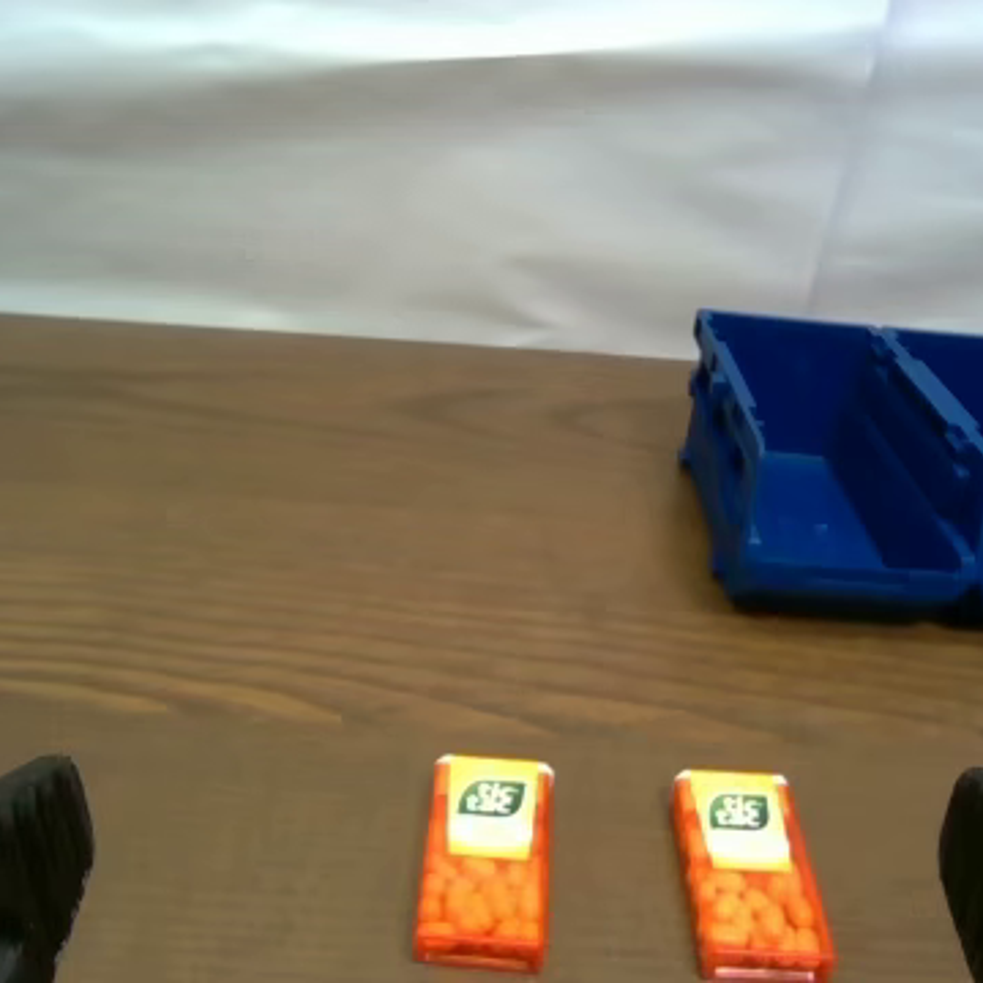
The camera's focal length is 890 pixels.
(1) How much farther forward along the tool axis is the orange box at (763,929) than the fingertips? Tell me briefly.
Solution: About 4 inches along the axis.
(2) How far sideways must you move the gripper to be aligned with the orange box at (763,929)? Tell me briefly.
Solution: 3 inches right, roughly.
